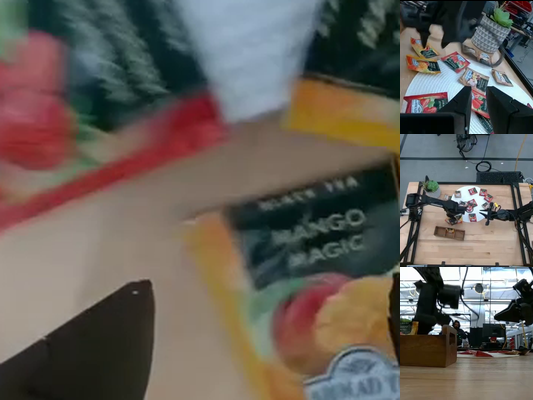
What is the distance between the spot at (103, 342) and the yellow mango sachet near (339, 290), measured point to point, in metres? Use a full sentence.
The estimated distance from the yellow mango sachet near (339, 290) to the spot at (103, 342) is 0.065 m.
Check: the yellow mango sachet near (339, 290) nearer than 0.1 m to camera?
No
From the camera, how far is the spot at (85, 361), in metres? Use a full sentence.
From where the picture was taken, the spot at (85, 361) is about 0.069 m away.
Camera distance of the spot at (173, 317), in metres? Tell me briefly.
The scene depth at the spot at (173, 317) is 0.127 m.
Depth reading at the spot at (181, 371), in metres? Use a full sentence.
The spot at (181, 371) has a depth from the camera of 0.136 m.
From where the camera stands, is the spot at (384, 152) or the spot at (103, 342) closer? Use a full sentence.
Between the spot at (384, 152) and the spot at (103, 342), the lens is nearest to the spot at (103, 342).
